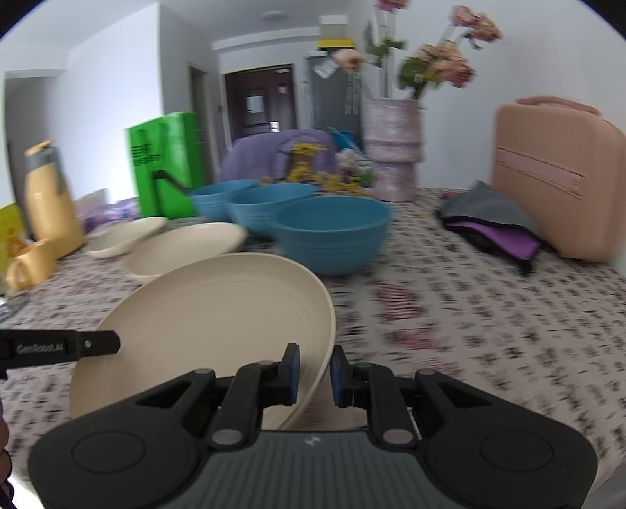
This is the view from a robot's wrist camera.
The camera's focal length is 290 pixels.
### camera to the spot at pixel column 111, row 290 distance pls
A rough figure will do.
37 cm

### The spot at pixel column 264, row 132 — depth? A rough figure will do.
446 cm

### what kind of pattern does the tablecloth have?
dark marks on a pale background

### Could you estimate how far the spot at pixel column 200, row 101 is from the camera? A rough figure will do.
335 cm

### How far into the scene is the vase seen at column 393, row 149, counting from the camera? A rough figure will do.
58 cm

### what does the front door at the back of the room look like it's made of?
dark wood

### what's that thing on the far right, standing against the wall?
it's a pink hard-shell case with a handle on top.

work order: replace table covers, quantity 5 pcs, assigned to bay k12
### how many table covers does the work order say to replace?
the work order says to replace 5 pcs.

